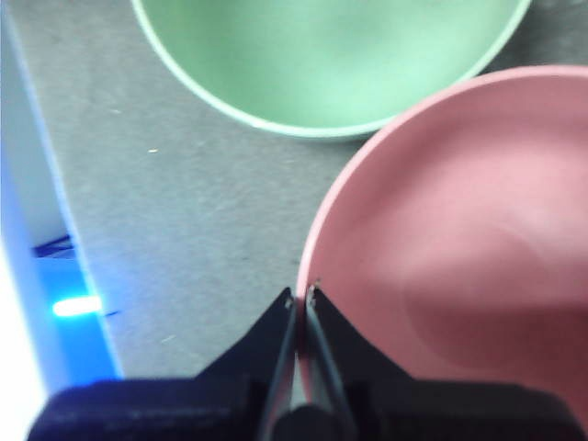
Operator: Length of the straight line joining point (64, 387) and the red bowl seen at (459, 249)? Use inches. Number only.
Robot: 8.9
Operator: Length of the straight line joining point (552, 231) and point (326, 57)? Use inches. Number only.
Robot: 5.1
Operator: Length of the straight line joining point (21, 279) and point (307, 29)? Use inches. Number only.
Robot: 8.0
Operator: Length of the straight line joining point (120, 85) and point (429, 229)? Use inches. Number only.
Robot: 6.9
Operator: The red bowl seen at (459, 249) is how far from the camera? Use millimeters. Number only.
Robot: 172
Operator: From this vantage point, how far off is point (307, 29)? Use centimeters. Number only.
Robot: 21.0
